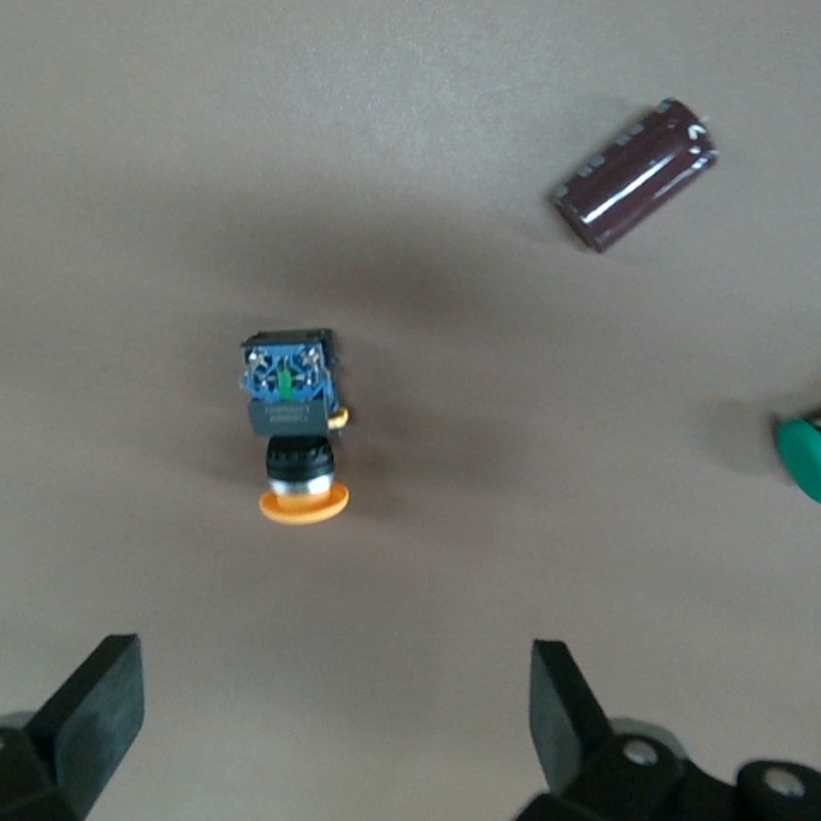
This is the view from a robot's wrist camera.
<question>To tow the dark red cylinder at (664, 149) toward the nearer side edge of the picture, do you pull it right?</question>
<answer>yes</answer>
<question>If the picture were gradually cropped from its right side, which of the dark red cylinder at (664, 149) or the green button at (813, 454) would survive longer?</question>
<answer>the dark red cylinder</answer>
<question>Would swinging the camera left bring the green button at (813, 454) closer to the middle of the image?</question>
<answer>no</answer>
